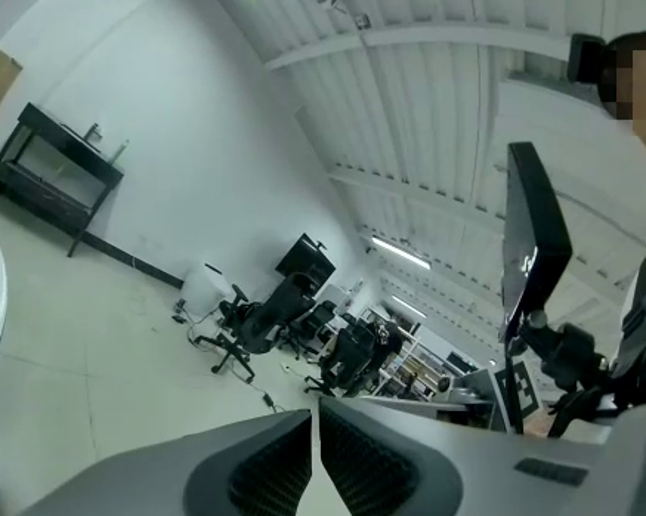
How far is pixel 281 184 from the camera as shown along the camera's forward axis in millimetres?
3019

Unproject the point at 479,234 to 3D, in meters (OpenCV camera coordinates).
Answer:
(1.960, -0.346, 2.526)

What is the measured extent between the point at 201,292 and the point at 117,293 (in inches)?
34.79

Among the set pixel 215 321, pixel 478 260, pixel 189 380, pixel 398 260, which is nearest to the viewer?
pixel 189 380

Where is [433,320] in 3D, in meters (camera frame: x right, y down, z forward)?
(2.535, 1.352, 4.656)

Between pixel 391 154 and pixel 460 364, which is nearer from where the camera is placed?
pixel 391 154

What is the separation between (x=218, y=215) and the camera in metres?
2.557

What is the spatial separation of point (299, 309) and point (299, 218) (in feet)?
6.486

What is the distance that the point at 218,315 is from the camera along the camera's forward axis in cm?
253.6

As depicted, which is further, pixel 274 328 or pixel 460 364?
pixel 460 364

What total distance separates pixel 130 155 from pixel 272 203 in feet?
5.885

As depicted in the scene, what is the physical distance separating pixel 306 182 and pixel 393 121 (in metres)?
1.563

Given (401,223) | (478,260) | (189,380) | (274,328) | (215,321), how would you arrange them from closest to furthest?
(189,380) < (274,328) < (215,321) < (478,260) < (401,223)

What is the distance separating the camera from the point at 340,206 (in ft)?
13.322

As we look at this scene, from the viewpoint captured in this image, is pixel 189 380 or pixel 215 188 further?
pixel 215 188

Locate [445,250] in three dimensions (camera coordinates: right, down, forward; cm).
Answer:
(195.7, -15.7, 336.5)

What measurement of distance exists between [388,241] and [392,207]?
0.569 meters

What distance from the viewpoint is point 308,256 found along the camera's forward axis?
345.4cm

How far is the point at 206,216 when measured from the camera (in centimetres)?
245.1

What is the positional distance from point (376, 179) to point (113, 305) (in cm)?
322.7

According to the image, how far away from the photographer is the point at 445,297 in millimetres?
4493

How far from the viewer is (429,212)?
293.6 centimetres

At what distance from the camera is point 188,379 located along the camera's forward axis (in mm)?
1244
